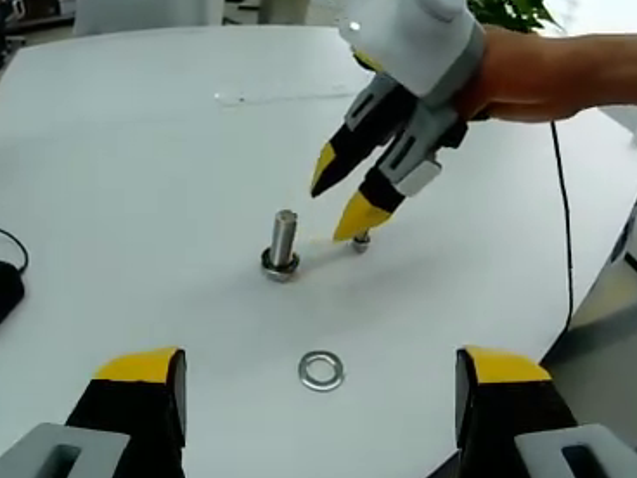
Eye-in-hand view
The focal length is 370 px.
Next: the point at (295, 293) or the point at (35, 35), which is closer to the camera?
A. the point at (35, 35)
B. the point at (295, 293)
B
Next: the point at (469, 153) or the point at (440, 451), which is closer to the camera?
A. the point at (469, 153)
B. the point at (440, 451)
B
Next: the point at (606, 82) or the point at (239, 177), which is closer to the camera?
A. the point at (606, 82)
B. the point at (239, 177)
A
I want to know how far the point at (379, 369) is from the camera.
A. 0.29 metres
B. 0.47 metres
A
